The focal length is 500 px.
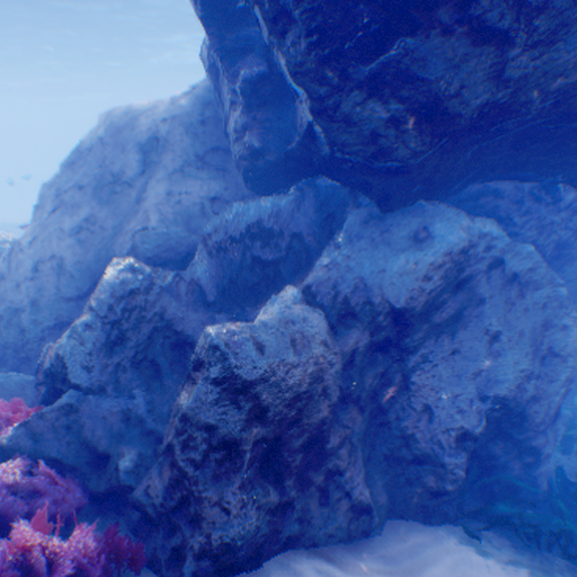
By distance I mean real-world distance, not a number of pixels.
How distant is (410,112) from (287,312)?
2.28 meters

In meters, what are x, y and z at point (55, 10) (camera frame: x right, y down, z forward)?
(-12.29, -14.24, 27.87)

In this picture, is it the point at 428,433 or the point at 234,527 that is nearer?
the point at 234,527

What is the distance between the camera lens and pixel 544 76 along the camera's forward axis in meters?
4.93

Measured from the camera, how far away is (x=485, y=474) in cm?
690

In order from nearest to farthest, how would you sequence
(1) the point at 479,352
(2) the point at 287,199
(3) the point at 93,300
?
(3) the point at 93,300 → (1) the point at 479,352 → (2) the point at 287,199

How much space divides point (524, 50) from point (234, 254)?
146 inches

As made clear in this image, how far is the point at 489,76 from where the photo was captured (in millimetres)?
4939

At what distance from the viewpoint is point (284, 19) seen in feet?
17.8

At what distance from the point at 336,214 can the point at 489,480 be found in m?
4.20

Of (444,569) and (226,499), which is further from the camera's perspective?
(444,569)

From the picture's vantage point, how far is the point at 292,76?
573cm

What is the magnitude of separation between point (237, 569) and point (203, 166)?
19.3ft

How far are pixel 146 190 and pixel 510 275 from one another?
5.28m

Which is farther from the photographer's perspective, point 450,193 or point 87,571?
point 450,193

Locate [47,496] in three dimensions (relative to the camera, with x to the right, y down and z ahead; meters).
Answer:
(-2.43, 2.09, 4.61)

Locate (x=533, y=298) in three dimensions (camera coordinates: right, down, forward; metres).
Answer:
(3.14, 0.19, 6.85)

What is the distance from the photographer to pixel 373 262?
615cm

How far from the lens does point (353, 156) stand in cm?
600

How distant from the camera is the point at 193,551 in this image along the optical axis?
4.28m

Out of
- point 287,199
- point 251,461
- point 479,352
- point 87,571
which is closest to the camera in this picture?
point 87,571

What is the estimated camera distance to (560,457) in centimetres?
886

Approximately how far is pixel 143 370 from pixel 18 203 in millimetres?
80617
